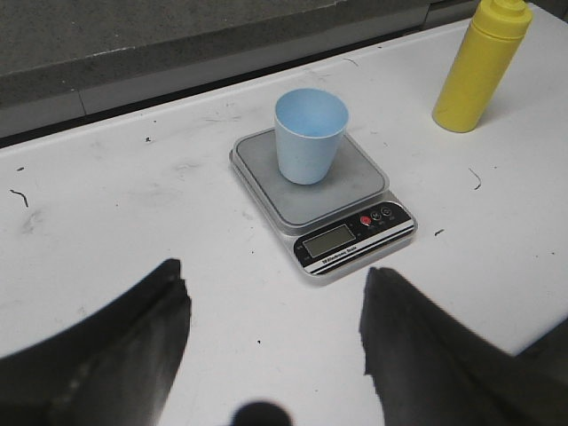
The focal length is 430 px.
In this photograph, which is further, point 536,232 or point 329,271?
point 536,232

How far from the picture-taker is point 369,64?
2.311ft

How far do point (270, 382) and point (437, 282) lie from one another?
0.652 feet

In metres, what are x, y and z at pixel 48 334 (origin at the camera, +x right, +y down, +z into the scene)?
(-0.210, 0.125, 0.390)

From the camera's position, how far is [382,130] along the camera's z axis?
60.1 cm

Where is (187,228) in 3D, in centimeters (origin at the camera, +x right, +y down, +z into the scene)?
(-10.5, 3.8, 47.4)

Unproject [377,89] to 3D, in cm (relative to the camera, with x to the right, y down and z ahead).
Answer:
(14.1, -15.8, 66.4)

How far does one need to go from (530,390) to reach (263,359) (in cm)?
34.8

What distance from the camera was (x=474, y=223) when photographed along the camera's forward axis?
508mm

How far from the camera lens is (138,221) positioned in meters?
0.475

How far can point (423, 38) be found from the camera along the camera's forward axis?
768 mm

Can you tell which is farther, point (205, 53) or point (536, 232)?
point (205, 53)

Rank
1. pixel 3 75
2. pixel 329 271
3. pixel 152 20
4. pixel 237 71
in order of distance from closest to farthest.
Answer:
pixel 329 271 → pixel 3 75 → pixel 152 20 → pixel 237 71

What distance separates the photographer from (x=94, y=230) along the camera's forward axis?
463 mm

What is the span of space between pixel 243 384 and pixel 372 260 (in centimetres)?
18.0

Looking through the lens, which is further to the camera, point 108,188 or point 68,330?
point 108,188

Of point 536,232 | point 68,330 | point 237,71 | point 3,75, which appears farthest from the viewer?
point 237,71

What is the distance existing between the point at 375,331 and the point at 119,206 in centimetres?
43.0

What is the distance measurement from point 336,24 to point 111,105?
13.67 inches

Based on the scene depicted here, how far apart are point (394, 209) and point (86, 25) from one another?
1.423ft

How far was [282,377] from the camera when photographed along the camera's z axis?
380mm

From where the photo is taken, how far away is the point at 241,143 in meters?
0.511

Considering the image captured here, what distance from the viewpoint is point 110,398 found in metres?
0.074
